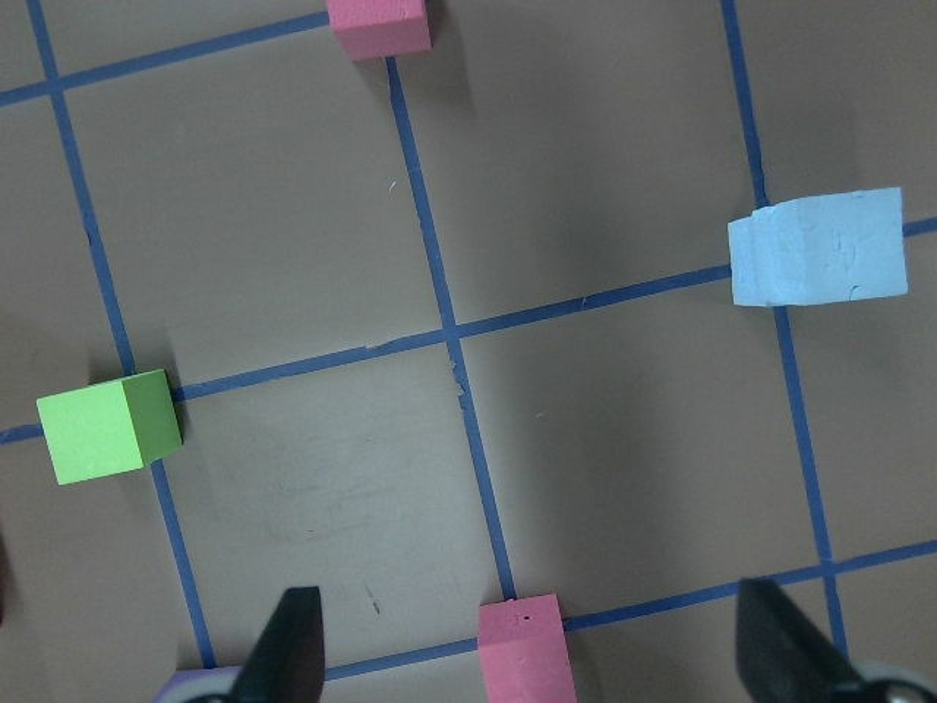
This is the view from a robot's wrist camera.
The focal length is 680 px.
<question>What horizontal-and-vertical displacement aligns the gripper with the pink cube at pixel <372, 28> (millimeters)? Tell me briefly.</question>
<answer>Just 79 mm to the left and 234 mm up.</answer>
<question>How far ahead of your fingertips is the pink cube at pixel <372, 28>, counting only the way the gripper faces (millimeters)? Tell me briefly.</question>
<answer>304 mm from the fingertips.</answer>
<question>What forward advance puts the fingertips level with the green cube at pixel <109, 428> (millimeters)? Tell me briefly.</question>
<answer>Close to 291 mm.</answer>
<question>Tell me which way, left or right, the TCP should go for the green cube at pixel <109, 428>. Tell me briefly.</question>
<answer>Hmm, left.</answer>
